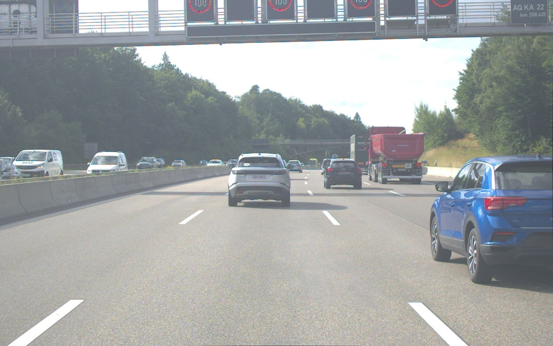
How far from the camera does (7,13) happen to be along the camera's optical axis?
49221mm

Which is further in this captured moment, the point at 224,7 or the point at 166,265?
the point at 224,7

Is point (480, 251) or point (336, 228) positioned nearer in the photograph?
point (480, 251)

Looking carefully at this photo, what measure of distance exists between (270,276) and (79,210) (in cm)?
1572

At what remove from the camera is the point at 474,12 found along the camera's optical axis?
47.8m

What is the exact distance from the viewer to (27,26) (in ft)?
157

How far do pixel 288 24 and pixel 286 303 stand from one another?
37167 millimetres

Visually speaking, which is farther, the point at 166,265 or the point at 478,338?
the point at 166,265

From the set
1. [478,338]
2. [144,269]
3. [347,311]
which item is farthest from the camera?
[144,269]

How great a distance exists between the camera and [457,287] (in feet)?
38.0

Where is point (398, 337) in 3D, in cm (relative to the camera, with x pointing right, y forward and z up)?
(105, 837, -141)

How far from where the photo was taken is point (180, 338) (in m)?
8.28

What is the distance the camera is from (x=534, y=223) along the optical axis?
10.1m

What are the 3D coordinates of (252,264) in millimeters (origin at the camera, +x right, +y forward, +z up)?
(-321, 14175, -1353)

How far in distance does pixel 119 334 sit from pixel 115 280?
12.0ft

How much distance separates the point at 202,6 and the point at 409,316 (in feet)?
127

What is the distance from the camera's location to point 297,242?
1771cm

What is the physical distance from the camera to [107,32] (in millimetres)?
47856

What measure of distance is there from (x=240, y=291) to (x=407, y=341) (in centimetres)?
330

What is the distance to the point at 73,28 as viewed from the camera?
160ft

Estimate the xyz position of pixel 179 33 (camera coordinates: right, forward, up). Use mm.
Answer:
(-4598, 47660, 6518)

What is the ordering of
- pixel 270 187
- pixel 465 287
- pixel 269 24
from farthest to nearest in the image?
pixel 269 24 → pixel 270 187 → pixel 465 287

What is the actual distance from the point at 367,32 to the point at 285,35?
3891 millimetres
